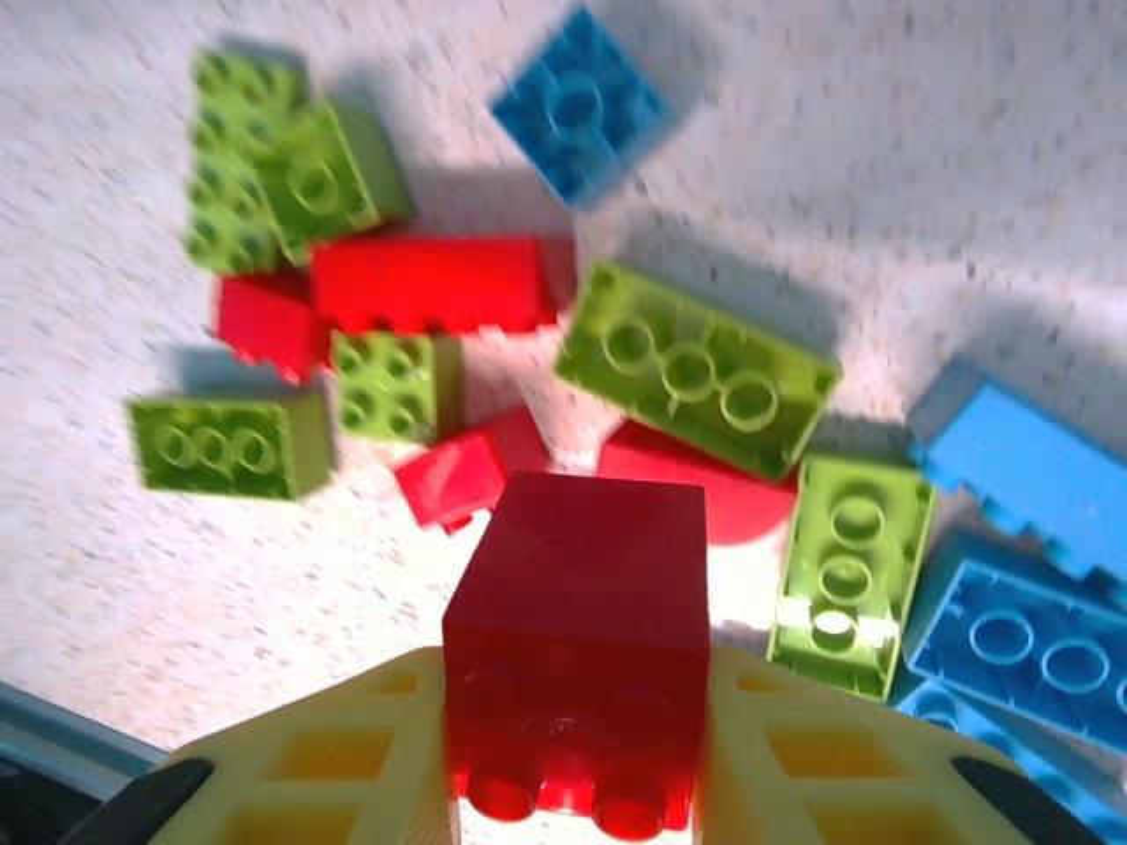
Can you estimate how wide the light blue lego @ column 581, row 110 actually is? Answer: I'd put it at 3 cm.
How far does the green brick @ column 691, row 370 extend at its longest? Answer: close to 6 cm
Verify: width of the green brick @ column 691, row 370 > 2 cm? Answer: Yes.
